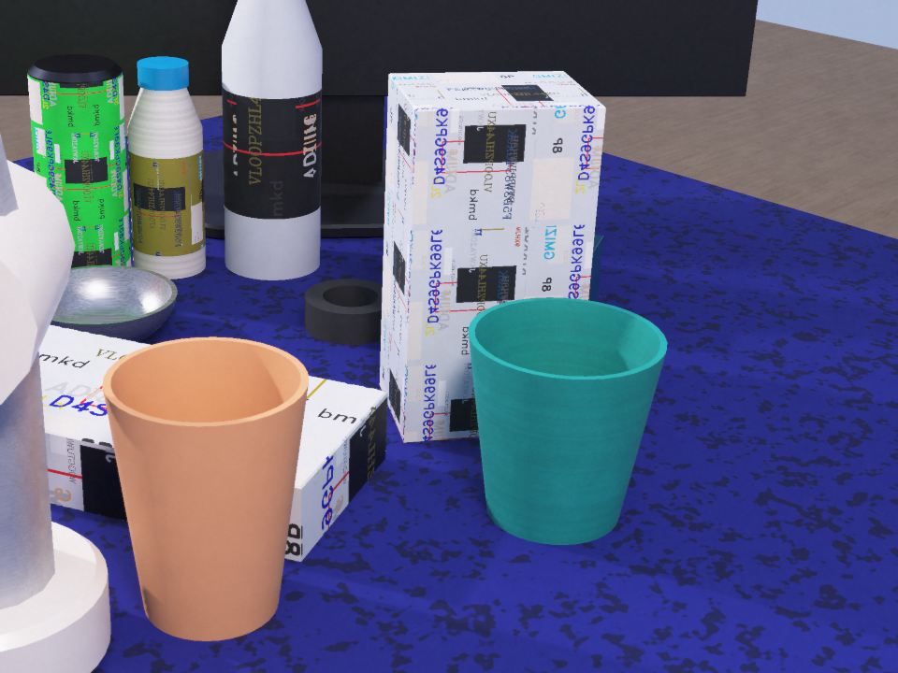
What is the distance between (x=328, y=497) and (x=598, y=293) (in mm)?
314

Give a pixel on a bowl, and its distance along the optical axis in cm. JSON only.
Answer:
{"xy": [115, 301], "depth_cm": 86.4}

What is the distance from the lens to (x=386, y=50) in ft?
3.384

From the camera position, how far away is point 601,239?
2.948 ft

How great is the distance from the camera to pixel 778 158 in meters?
3.989

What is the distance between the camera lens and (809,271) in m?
0.983

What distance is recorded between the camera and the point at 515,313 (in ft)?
2.251

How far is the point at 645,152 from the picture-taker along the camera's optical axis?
3.981 m

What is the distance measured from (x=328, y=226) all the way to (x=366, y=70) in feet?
0.396

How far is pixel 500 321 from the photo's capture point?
68.2 centimetres

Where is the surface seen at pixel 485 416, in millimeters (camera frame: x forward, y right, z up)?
(650, 16, -35)

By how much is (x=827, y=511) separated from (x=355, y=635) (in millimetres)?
241

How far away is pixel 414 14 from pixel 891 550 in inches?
20.60

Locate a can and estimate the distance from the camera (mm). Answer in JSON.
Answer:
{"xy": [83, 150], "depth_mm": 855}

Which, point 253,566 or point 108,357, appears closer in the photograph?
point 253,566

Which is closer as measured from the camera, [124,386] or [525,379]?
[124,386]

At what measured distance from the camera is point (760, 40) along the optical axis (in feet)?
17.312

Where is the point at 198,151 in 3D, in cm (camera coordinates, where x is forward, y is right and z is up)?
(90.3, -15.1, 11.1)

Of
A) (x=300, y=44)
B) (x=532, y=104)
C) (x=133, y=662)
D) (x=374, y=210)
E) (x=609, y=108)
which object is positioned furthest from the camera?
(x=609, y=108)
